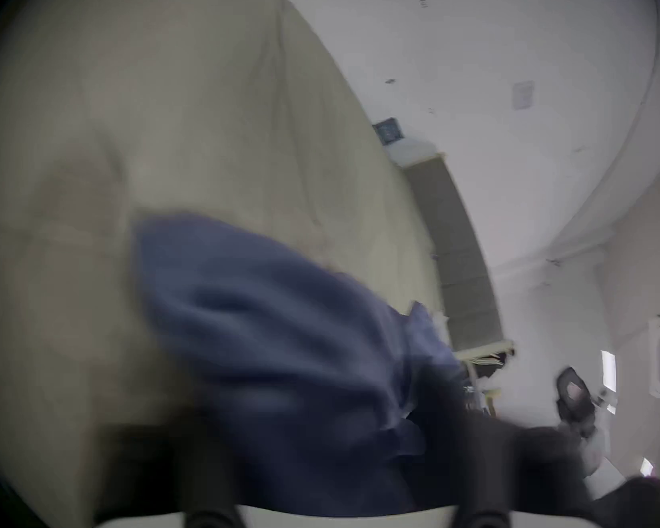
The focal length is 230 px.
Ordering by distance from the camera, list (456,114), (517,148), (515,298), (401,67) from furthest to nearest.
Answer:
(515,298) → (517,148) → (456,114) → (401,67)

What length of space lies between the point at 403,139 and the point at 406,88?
0.361 m

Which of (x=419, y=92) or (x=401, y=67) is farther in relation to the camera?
(x=419, y=92)

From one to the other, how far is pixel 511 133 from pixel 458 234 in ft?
3.052

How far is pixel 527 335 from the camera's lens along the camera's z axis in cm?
303.6

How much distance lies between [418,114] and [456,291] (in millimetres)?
978

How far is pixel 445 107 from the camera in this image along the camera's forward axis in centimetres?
95.0

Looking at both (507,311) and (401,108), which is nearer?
(401,108)

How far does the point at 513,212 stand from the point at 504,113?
1.585m

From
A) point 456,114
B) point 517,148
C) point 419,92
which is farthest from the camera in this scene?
point 517,148

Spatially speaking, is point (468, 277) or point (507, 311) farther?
point (507, 311)

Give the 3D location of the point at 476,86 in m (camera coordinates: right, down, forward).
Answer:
(0.761, -0.952, 0.783)

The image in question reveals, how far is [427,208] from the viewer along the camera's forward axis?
1.168 metres

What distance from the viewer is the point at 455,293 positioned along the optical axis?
0.981 meters

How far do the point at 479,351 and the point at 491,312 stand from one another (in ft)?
0.626

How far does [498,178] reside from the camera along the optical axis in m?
1.501

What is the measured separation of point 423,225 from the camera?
111.1cm

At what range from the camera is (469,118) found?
100.0cm

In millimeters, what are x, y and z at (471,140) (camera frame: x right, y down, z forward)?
(926, -825, 1155)

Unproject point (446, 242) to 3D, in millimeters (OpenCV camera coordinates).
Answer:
(603, -109, 1069)

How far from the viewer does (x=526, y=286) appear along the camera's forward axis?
3.387 m

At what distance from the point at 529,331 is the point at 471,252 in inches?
154.04

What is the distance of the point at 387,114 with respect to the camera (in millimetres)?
1021
